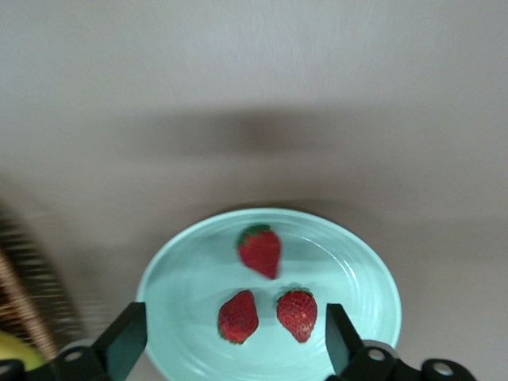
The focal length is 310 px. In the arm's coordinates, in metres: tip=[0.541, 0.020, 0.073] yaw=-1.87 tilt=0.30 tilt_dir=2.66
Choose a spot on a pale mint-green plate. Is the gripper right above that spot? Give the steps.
Pale mint-green plate: pixel (183, 278)
Where the gripper would land: (245, 251)
Error right in the picture ≈ -0.051 m
Error up in the picture ≈ -0.030 m
Picture right, in the arm's axes = (cos(yaw), sin(yaw)) = (cos(-1.87), sin(-1.87)) = (-0.295, -0.956)
Picture up, in the arm's axes = (-sin(yaw), cos(yaw)) = (0.956, -0.295)
Move = error right · picture right + error up · picture up = -0.051 · (-0.295, -0.956) + (-0.030) · (0.956, -0.295) = (-0.014, 0.058) m
Target = tip + move = (0.541, 0.020) + (-0.014, 0.058) = (0.527, 0.078) m
Length of the move = √((-0.014)² + 0.058²) = 0.060 m
Lined up (within 0.02 m)? 0.060 ≥ 0.02, so no
